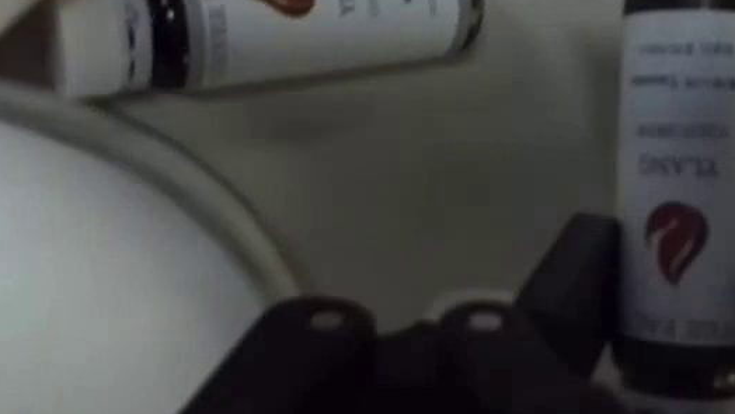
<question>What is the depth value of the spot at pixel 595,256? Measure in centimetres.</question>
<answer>14.5 centimetres</answer>
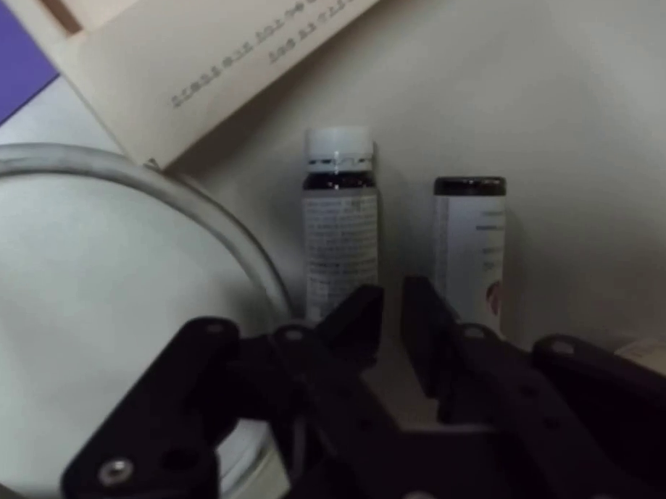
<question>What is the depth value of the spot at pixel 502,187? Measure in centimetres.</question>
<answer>18.5 centimetres</answer>
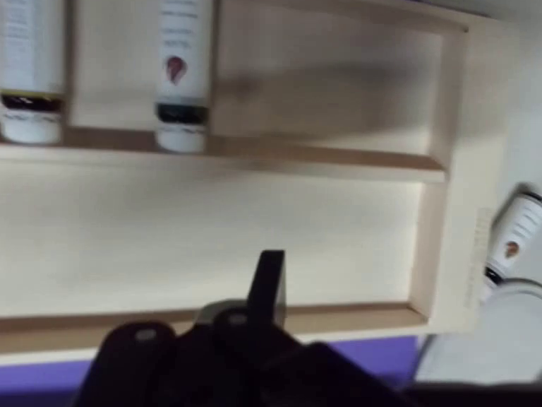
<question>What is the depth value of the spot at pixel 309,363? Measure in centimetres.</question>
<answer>9.2 centimetres</answer>
